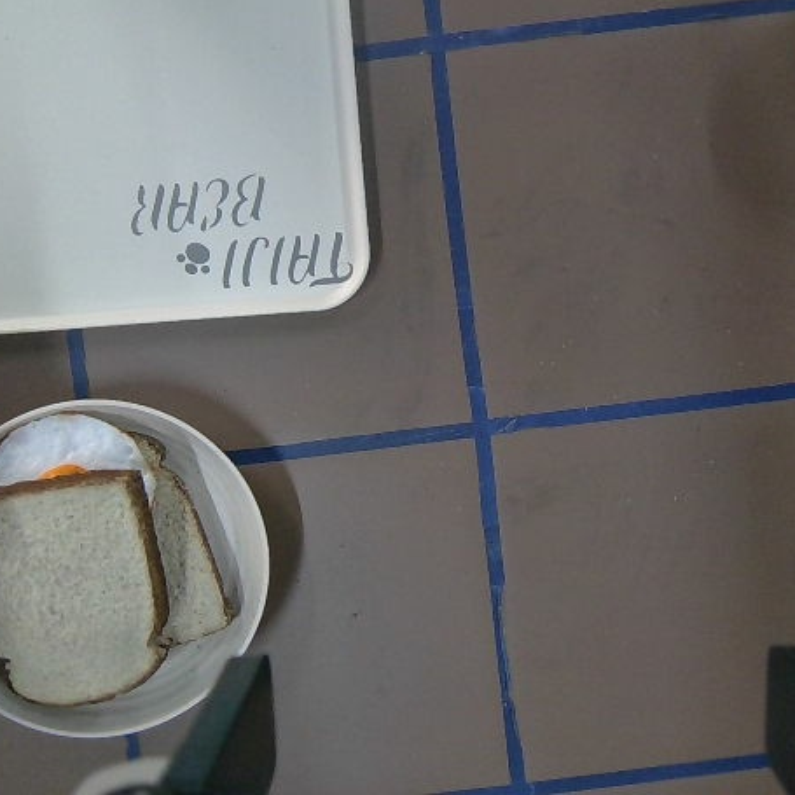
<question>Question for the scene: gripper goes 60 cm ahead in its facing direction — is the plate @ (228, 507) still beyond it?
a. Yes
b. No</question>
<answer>b.</answer>
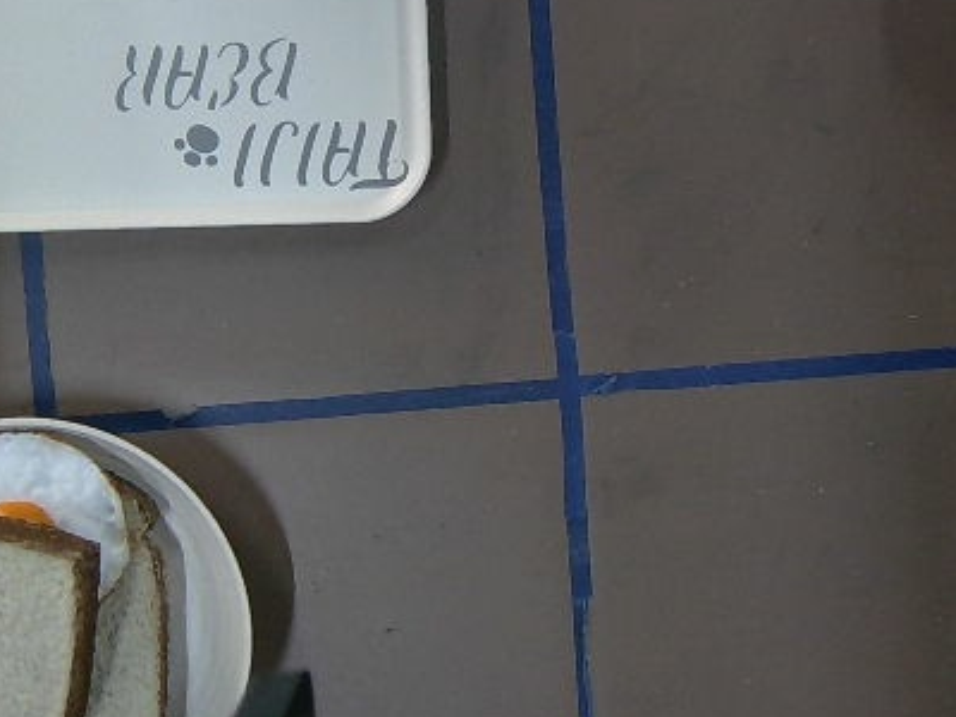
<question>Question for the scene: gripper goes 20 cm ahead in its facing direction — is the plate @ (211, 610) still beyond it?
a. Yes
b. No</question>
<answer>a.</answer>
